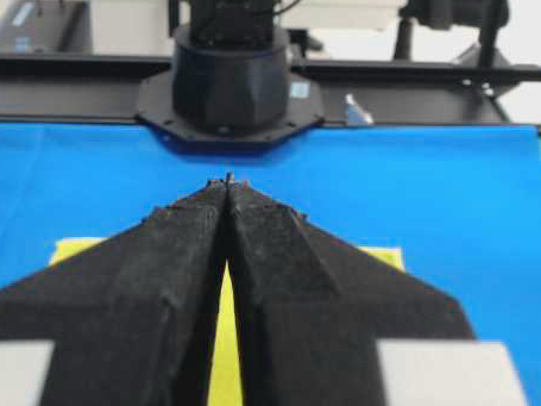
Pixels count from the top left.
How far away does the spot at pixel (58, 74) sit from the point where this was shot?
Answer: Around 95.2 centimeters.
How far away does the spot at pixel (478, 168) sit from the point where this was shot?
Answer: Around 78.4 centimeters.
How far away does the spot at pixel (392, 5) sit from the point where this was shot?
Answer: Around 135.2 centimeters.
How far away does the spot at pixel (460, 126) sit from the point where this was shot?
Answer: Around 85.1 centimeters.
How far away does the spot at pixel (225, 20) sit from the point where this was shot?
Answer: Around 74.5 centimeters.
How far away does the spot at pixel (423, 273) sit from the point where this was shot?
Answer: Around 62.9 centimeters.
